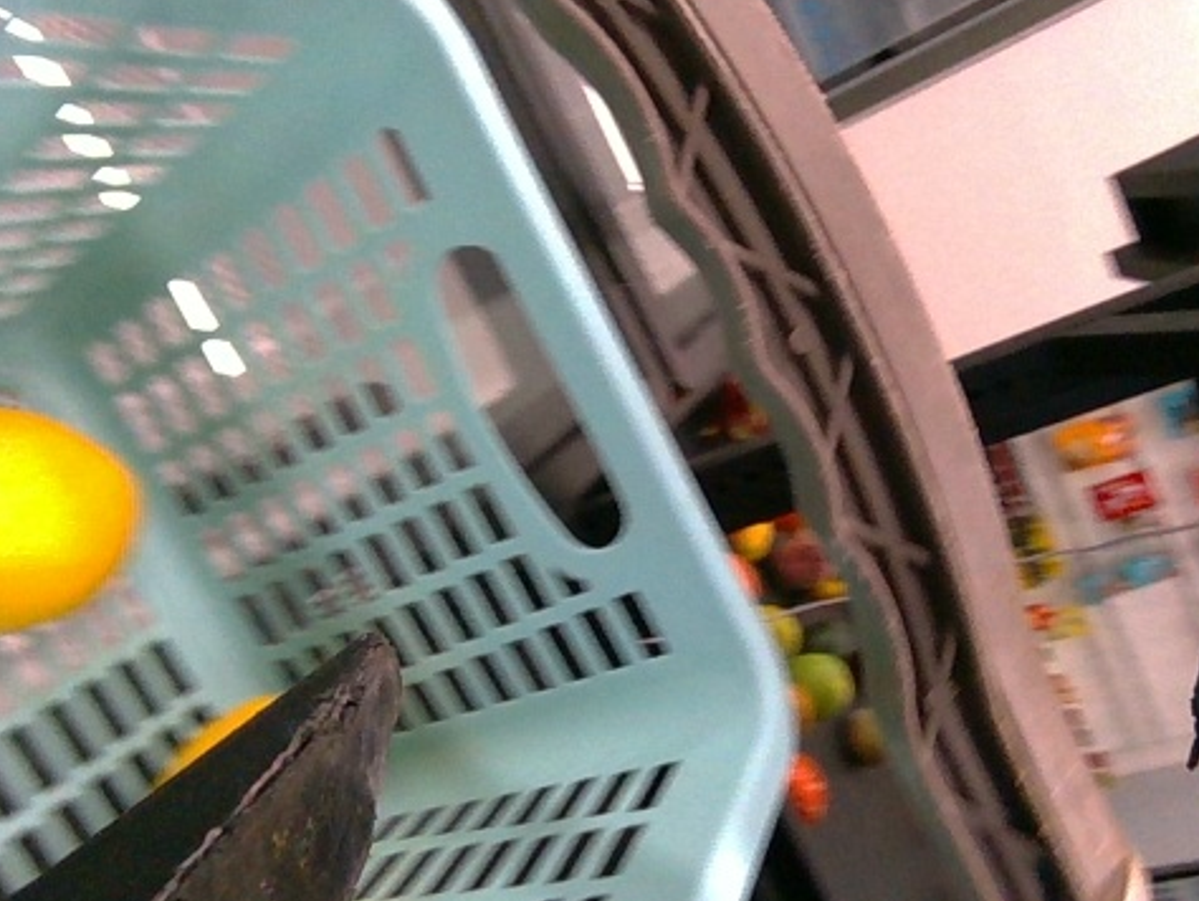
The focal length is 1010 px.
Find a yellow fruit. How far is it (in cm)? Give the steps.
Location: (1, 517)
Edges: (21, 411), (21, 631)
Apparent size = 631 − 411 = 220 px
Actual size ≈ 6.6 cm
Depth = focal length × actual size / apparent size = 1010 × 6.6 / 220 = 30.3 cm
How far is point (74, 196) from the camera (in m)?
0.292
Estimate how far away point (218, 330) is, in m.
0.341
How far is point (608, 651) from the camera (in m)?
0.361
